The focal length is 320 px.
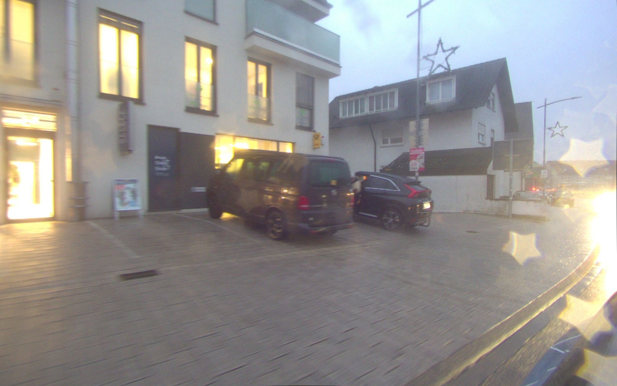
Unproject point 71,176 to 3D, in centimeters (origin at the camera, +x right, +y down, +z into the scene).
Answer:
(-618, -33, 848)

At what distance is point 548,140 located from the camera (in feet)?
83.6

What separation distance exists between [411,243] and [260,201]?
3.88m

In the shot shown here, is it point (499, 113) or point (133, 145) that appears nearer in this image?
point (133, 145)

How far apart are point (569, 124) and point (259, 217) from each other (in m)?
28.0

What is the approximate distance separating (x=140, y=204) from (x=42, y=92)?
3.70 meters

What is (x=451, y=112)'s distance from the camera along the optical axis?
21.8m

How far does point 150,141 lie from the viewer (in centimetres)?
1023

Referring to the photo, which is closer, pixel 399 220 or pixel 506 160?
pixel 399 220

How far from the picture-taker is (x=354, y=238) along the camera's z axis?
7.98 metres

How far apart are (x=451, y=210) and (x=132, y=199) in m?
16.7

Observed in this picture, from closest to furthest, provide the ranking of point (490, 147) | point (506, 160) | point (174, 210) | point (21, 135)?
point (21, 135) → point (174, 210) → point (506, 160) → point (490, 147)

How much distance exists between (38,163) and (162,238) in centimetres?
471

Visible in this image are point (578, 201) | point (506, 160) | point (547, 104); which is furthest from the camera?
point (578, 201)

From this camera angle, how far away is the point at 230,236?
720cm

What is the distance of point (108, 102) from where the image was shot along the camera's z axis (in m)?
9.27

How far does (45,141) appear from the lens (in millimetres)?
8421

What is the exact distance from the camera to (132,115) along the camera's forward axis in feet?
29.1

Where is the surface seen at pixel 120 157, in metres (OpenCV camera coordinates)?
(-5.48, -0.93, 9.52)

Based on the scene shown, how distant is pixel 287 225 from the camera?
22.8ft

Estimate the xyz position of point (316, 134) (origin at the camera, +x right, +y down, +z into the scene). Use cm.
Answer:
(57, -245, 1477)

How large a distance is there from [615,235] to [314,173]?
1192 centimetres

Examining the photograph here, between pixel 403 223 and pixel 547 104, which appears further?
pixel 547 104
